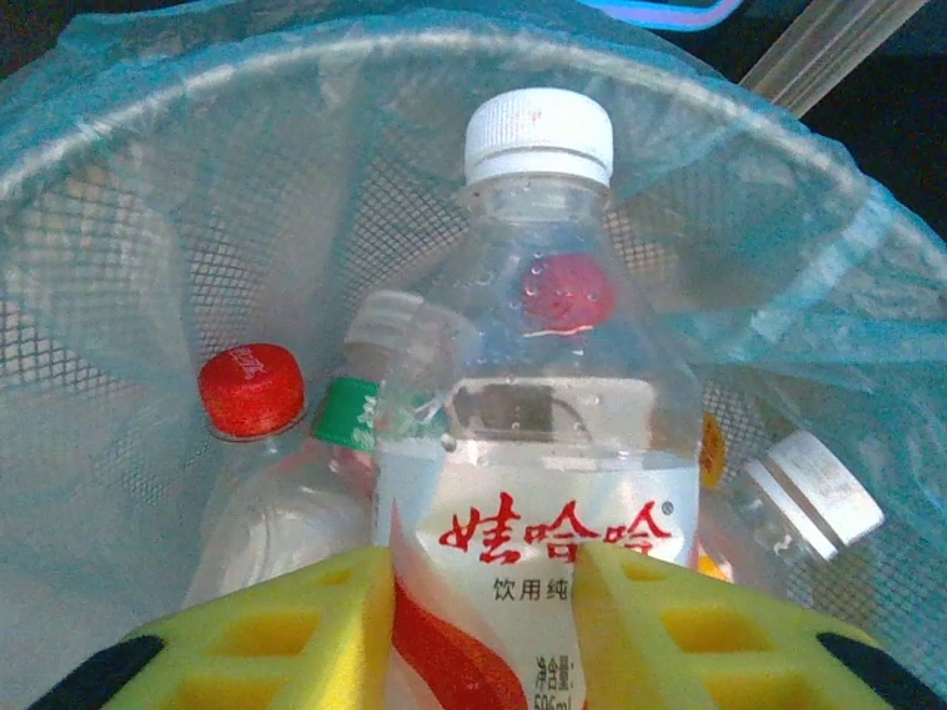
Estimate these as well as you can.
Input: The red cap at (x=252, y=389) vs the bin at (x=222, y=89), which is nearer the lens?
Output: The bin.
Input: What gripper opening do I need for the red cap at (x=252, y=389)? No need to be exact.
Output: 0.03 m.
